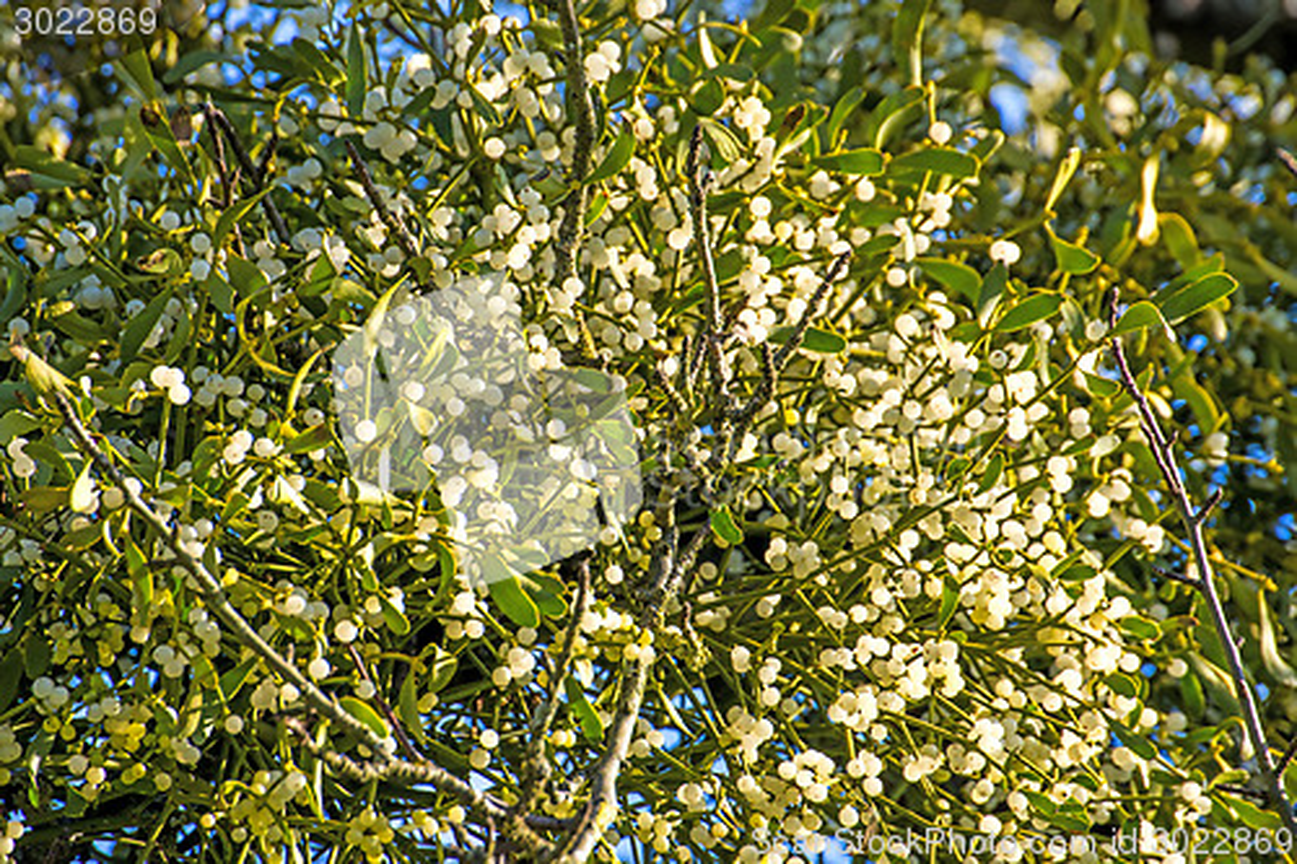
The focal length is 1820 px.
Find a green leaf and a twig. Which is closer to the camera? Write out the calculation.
Green leaf: at (356, 71), depth ≈ 77.5 cm
Twig: at (289, 670), depth ≈ 60.6 cm
Compare the depths: 60.6 < 77.5
Closer: twig
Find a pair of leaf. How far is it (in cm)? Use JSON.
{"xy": [1176, 304], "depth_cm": 76.5}
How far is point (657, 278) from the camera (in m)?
0.804
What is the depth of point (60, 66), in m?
0.987
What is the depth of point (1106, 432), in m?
0.854
